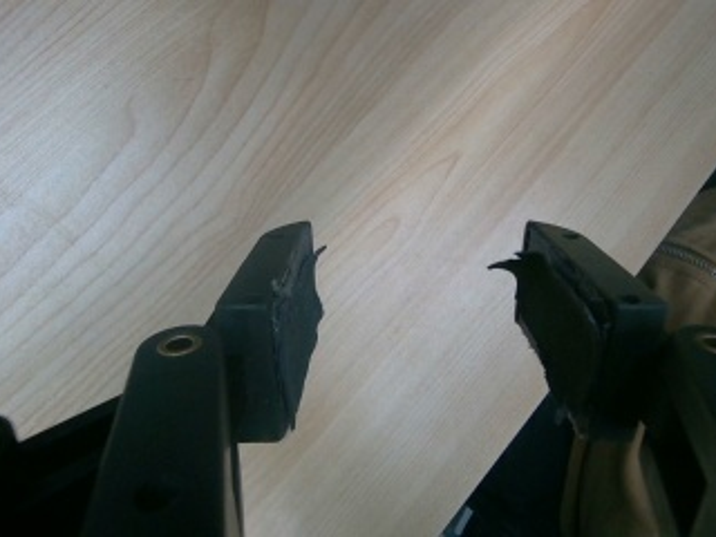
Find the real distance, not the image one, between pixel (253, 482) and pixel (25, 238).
155 mm.
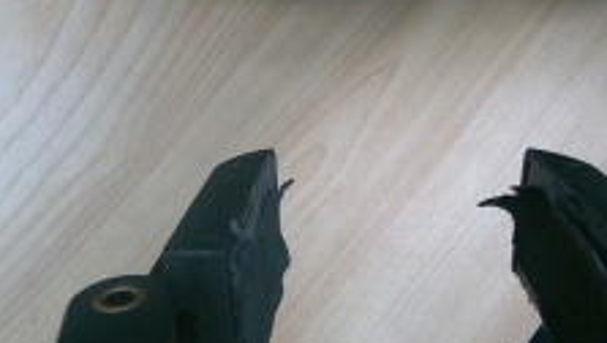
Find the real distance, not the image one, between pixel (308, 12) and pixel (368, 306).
131 mm.
